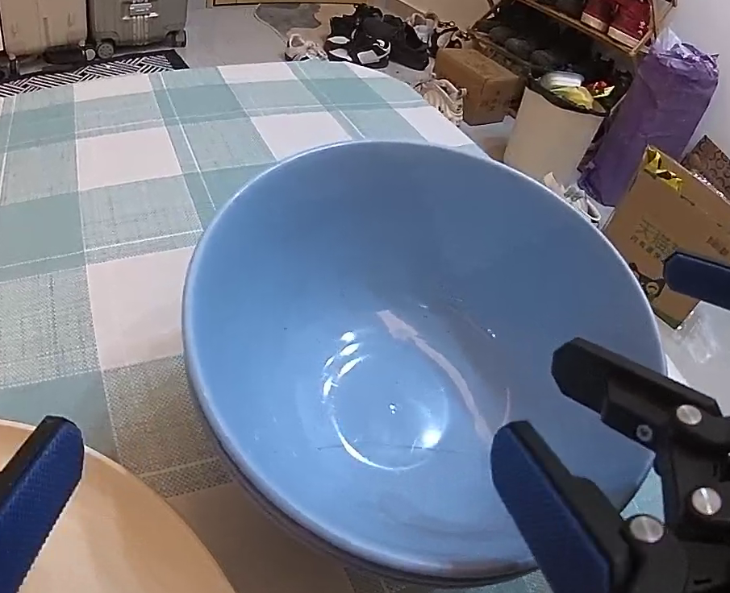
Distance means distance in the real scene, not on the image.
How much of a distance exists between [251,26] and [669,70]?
2.024 metres

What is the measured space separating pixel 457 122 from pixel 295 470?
1.773 m

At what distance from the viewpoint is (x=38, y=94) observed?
17.52 inches

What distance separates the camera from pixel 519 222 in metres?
0.251

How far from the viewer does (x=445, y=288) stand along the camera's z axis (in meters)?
0.270

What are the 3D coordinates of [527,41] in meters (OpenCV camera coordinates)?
(0.775, -1.120, 1.910)

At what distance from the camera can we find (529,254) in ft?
0.828

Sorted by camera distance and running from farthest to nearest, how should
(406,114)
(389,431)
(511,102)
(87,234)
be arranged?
1. (511,102)
2. (406,114)
3. (87,234)
4. (389,431)

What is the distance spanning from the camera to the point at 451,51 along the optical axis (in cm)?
191.7

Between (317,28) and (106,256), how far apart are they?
100.12 inches

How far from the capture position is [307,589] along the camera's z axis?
0.710 ft

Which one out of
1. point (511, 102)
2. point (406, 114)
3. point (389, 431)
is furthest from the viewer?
point (511, 102)

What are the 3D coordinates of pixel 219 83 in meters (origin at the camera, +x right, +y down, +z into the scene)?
(-0.168, -0.256, 0.528)

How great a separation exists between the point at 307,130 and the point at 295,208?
11.73 inches

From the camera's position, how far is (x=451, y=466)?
0.746ft

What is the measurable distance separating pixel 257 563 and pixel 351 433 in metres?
0.084

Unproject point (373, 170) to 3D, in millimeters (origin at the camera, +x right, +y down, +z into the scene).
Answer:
(5, -63, 241)

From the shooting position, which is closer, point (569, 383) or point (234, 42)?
point (569, 383)

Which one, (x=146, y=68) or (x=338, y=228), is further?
(x=146, y=68)

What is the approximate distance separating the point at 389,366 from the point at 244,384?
91 mm

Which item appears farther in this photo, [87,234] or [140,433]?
[87,234]

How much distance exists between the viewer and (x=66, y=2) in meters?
1.445

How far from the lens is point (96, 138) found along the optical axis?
409 millimetres
